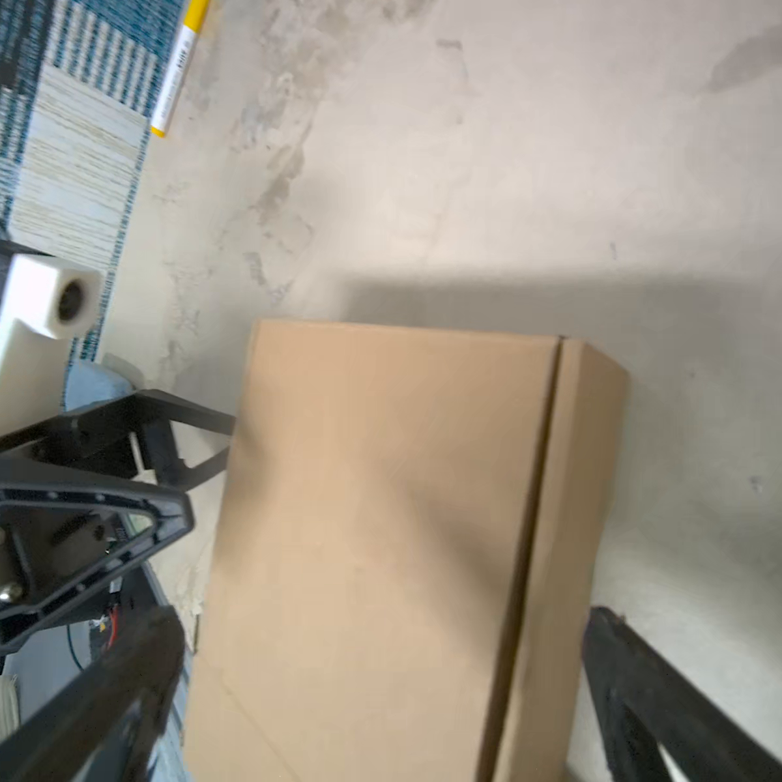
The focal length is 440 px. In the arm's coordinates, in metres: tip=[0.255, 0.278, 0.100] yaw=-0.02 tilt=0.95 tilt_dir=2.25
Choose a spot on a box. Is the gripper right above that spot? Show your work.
Box: at (418, 481)
Going straight down, the gripper lands at: (465, 608)
Gap right in the image ≈ -0.015 m
Gap up in the image ≈ 0.032 m
Image right, in the arm's axes = (cos(yaw), sin(yaw)) = (cos(-0.02), sin(-0.02)) = (1.000, -0.020)
Image up, in the arm's axes = (-sin(yaw), cos(yaw)) = (0.020, 1.000)
Move = gap right · image right + gap up · image up = -0.015 · (1.000, -0.020) + 0.032 · (0.020, 1.000) = (-0.014, 0.032) m
New position = tip + move = (0.255, 0.278) + (-0.014, 0.032) = (0.241, 0.310) m
Distance to move = √((-0.014)² + 0.032²) = 0.035 m
Lined up (within 0.02 m)? 0.035 ≥ 0.02, so no
